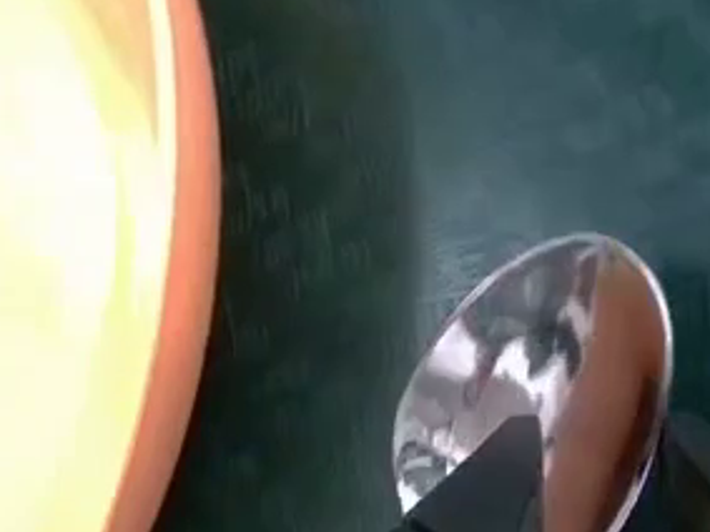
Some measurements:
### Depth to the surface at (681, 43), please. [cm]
Estimated at 12.2 cm.

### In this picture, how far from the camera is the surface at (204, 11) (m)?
About 0.185 m.

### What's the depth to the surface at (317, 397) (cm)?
It's about 15.5 cm away.

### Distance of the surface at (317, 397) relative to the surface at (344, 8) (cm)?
I get 7.4 cm.

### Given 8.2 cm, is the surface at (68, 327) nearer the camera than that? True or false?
false

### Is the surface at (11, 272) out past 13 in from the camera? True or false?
false

